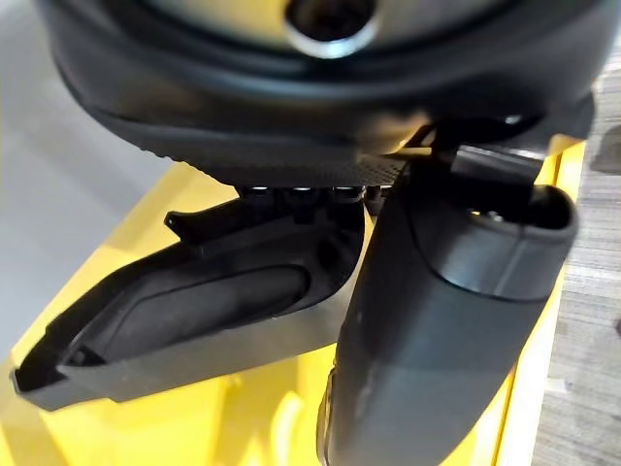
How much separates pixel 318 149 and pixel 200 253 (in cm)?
14.5

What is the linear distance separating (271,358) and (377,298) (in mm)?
84

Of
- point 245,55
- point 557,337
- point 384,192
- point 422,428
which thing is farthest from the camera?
point 557,337

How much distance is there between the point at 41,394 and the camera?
0.466 feet

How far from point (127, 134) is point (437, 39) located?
0.062 metres

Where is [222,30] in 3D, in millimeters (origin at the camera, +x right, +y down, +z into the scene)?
(-16, -33, 45)

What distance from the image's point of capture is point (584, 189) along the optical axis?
732 millimetres

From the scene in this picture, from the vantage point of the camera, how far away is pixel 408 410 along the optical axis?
69 mm

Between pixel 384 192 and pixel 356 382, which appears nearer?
pixel 356 382

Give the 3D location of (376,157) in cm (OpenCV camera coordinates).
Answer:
(1.3, -2.0, 7.0)

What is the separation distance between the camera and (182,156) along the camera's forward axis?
0.068 meters

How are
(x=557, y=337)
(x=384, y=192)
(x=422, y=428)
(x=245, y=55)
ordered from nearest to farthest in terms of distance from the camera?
(x=245, y=55) → (x=422, y=428) → (x=384, y=192) → (x=557, y=337)

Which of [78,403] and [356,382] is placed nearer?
[356,382]

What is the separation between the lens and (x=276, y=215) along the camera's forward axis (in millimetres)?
154

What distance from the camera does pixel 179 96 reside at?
5.2cm

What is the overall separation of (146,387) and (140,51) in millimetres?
149

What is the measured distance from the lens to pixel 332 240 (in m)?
0.129

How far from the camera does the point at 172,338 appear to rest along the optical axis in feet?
0.454

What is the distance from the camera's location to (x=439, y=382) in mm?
65

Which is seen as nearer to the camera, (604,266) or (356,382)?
(356,382)

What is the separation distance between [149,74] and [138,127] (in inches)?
0.60

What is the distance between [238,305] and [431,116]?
0.371 ft

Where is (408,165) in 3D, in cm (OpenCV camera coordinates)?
(1.9, -1.8, 6.6)
